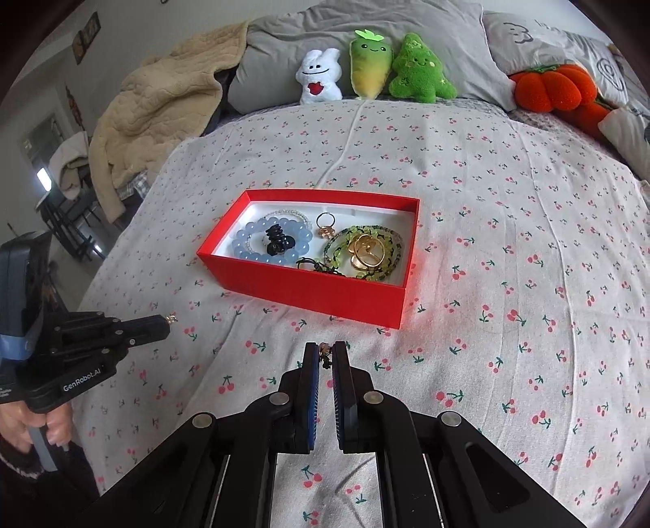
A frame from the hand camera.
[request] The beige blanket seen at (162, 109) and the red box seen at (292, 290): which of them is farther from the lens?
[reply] the beige blanket
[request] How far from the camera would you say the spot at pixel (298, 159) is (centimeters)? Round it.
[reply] about 37 cm
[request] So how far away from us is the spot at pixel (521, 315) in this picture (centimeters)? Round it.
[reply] about 16 cm
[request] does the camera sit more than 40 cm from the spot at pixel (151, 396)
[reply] no
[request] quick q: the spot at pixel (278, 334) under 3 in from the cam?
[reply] no
